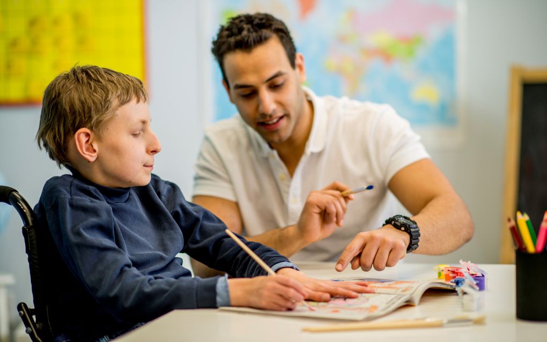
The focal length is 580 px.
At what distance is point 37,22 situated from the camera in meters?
3.23

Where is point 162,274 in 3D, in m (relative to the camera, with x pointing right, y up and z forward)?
(-0.21, -0.20, 1.12)

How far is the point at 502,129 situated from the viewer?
2.98m

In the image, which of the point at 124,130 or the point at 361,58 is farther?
the point at 361,58

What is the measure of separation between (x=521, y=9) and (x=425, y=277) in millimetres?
2222

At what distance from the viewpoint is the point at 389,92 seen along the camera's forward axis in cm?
304

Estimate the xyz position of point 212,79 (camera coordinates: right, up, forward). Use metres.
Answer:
(-0.33, 0.50, 3.16)

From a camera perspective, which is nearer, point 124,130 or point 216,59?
point 124,130

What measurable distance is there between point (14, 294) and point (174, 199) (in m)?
2.35

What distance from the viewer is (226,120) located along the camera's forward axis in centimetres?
212

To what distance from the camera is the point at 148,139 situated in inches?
46.3

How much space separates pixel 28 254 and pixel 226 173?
958 mm

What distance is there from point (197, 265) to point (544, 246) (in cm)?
98

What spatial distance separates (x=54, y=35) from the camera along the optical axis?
3234 mm

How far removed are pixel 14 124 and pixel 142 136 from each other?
7.89ft

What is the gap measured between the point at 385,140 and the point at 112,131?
101cm

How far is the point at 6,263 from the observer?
3236mm

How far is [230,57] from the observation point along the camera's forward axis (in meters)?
1.84

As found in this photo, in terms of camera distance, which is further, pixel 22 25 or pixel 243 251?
pixel 22 25

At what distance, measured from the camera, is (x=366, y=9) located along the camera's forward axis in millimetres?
3020

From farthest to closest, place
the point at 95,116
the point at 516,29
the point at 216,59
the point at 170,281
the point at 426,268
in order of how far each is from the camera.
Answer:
the point at 516,29, the point at 216,59, the point at 426,268, the point at 95,116, the point at 170,281

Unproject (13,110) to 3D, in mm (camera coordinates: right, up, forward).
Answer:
(-1460, 341, 3260)

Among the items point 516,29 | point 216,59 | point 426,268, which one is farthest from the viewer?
point 516,29
